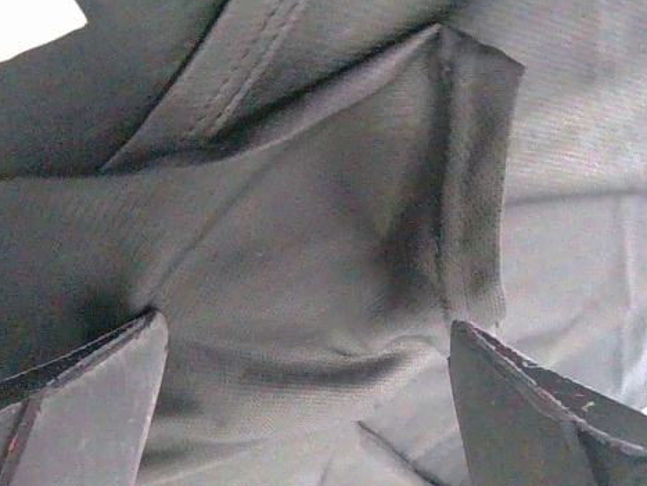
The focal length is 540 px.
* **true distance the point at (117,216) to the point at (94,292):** 0.02 m
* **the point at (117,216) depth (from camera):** 0.12 m
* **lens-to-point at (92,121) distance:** 0.11 m
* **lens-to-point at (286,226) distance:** 0.15 m
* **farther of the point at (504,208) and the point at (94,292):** The point at (504,208)
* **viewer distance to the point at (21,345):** 0.13 m
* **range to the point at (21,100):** 0.10 m
